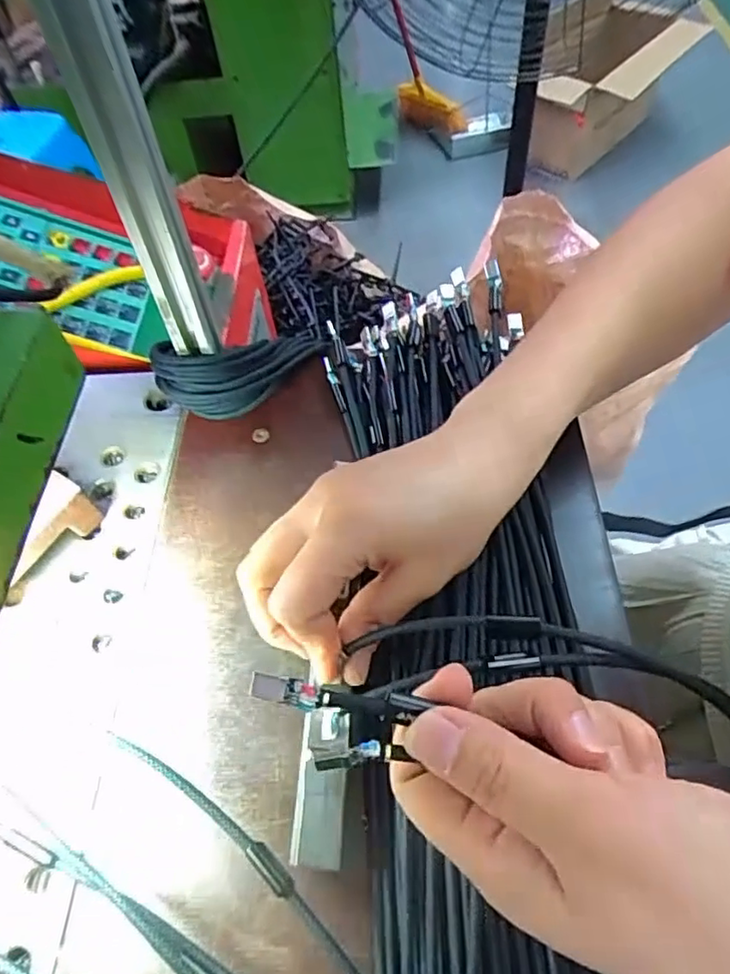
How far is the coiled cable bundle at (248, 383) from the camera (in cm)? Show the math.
Edges: (150, 359), (324, 351)
Physical span ≈ 10.1 cm
Span in pixels = √((324 - 150)² + (359 - 351)²) = 174 px
Focal length ≈ 610 px
Depth = focal length · physical span / span in pixels = 610 · 10.1 / 174 = 35.4 cm
